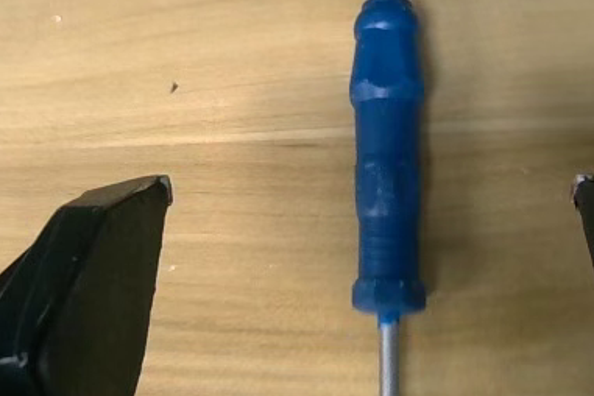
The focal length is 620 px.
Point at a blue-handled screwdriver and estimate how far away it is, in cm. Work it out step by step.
Pixel: (388, 89)
Edge pixels: (358, 241), (416, 240)
Apparent span = √((416 - 358)² + (241 - 240)²) = 58 px
Real span ≈ 1.5 cm
Distance from the camera = focal length · real span / apparent span = 620 · 1.5 / 58 = 16.0 cm
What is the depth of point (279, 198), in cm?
17.7
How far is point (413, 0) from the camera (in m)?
0.19
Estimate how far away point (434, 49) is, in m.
0.18
